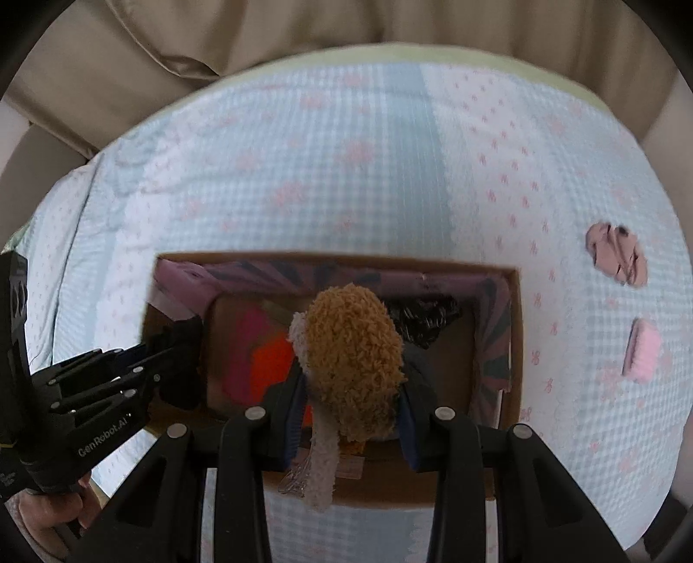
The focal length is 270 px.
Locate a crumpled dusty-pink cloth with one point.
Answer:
(617, 255)

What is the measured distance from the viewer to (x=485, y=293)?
0.202 m

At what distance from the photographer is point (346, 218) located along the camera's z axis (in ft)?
0.973

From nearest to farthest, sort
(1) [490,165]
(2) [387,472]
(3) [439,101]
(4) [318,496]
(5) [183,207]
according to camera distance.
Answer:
(4) [318,496]
(2) [387,472]
(1) [490,165]
(3) [439,101]
(5) [183,207]

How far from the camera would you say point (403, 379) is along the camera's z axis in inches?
3.68

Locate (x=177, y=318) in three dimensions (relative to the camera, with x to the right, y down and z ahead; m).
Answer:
(-0.178, 0.024, 0.238)

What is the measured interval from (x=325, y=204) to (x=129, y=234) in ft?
1.316

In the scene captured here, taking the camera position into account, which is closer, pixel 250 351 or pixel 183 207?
pixel 250 351

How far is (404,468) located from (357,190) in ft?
0.967

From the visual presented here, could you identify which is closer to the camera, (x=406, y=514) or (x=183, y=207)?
(x=406, y=514)

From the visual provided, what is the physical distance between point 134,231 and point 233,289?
0.319 m

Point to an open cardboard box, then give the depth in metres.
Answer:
(515, 329), 0.153 metres

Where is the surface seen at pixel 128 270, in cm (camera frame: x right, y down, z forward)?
(-39.0, -4.6, 35.3)

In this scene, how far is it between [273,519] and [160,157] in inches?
26.79

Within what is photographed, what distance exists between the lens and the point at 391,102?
330 mm

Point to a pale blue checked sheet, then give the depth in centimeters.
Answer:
(346, 173), 31.1 centimeters

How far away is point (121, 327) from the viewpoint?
0.329 meters

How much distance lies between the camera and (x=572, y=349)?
214 mm

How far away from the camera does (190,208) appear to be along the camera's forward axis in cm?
35.0

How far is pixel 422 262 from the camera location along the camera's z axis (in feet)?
0.569
